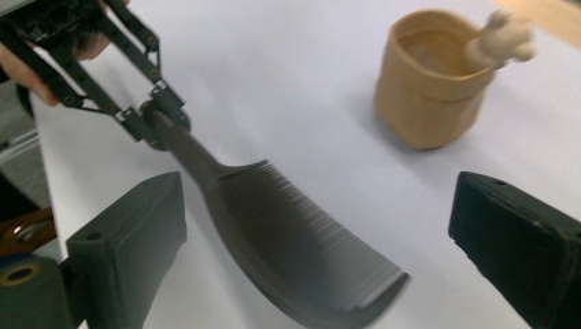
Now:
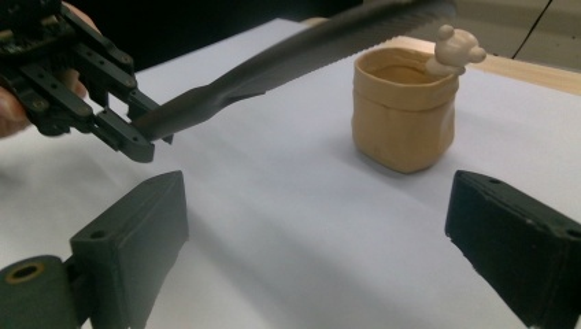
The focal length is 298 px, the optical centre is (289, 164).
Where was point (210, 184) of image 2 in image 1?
[229, 129]
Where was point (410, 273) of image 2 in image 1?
[390, 248]
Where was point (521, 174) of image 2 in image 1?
[529, 171]
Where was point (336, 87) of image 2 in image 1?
[372, 28]
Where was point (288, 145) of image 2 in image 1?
[308, 98]
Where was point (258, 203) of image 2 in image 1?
[271, 157]
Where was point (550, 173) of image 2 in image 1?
[559, 174]
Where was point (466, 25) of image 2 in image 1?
out of view
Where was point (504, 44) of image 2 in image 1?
out of view
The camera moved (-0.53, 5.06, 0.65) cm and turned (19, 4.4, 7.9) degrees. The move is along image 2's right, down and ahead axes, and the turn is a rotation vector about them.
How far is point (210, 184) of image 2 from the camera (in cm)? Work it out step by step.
Same point in image 1: (229, 129)
Lens distortion: small
Corrected for the turn = (229, 129) rotated by (-19, -4.4, -7.9) degrees = (206, 240)
Parallax in y = 240 - 184 = 56 px
Pixels from centre = 240 - 164 = 76 px
Depth = (focal length × move down - pixels from centre × move ahead) / parallax = (298 × 5.06 - 76 × 0.65) / 56 = (1507.88 - 49.4) / 56 = 1458.48 / 56 = 26.0 cm
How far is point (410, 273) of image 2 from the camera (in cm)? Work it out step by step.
Same point in image 1: (390, 248)
Lens distortion: small
Corrected for the turn = (390, 248) rotated by (-19, -4.4, -7.9) degrees = (398, 350)
Parallax in y = 350 - 273 = 77 px
Pixels from centre = 350 - 164 = 186 px
Depth = (focal length × move down - pixels from centre × move ahead) / parallax = (298 × 5.06 - 186 × 0.65) / 77 = (1507.88 - 120.9) / 77 = 1386.98 / 77 = 18.0 cm
